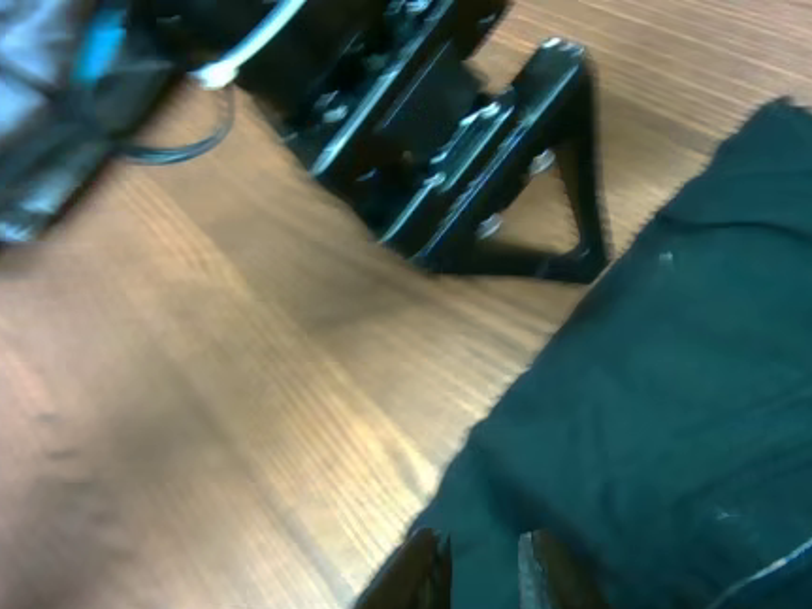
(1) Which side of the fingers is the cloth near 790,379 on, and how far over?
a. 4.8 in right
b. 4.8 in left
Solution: a.
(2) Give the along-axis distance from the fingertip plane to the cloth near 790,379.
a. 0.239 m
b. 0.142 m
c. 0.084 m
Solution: b.
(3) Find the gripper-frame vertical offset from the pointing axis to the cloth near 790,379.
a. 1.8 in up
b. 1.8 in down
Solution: b.
